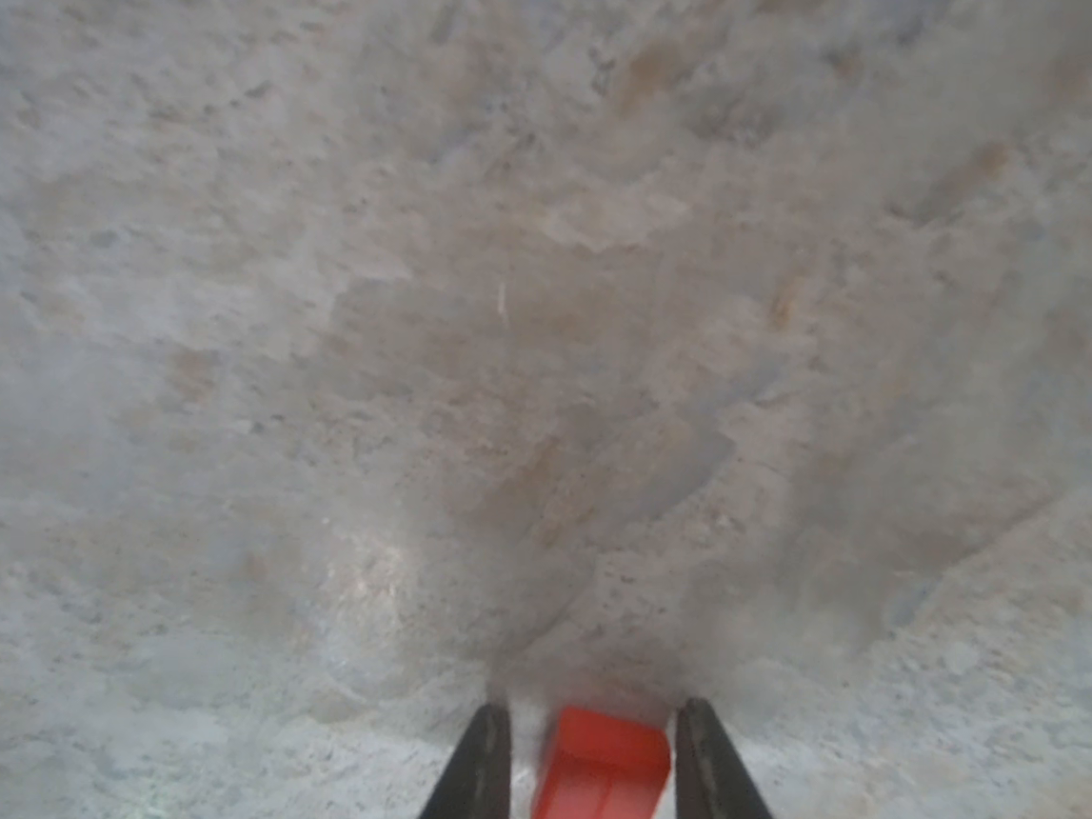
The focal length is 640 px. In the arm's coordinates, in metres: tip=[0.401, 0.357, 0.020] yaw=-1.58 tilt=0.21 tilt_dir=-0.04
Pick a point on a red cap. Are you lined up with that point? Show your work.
Red cap: at (600, 781)
Going straight down, the gripper lands at: (597, 729)
Offset right in the image ≈ 0.000 m
Offset up in the image ≈ -0.002 m
Image right, in the arm's axes = (cos(yaw), sin(yaw)) = (cos(-1.58), sin(-1.58)) = (-0.009, -1.000)
Image up, in the arm's axes = (-sin(yaw), cos(yaw)) = (1.000, -0.009)
Move = offset right * image right + offset up * image up = 0.000 * (-0.009, -1.000) + (-0.002) * (1.000, -0.009) = (-0.002, 0.000) m
Target = tip + move = (0.401, 0.357) + (-0.002, 0.000) = (0.399, 0.357) m
Distance to move = sqrt((-0.002)^2 + 0.000^2) = 0.002 m
Lined up (within 0.02 m)? 0.002 < 0.02, so yes
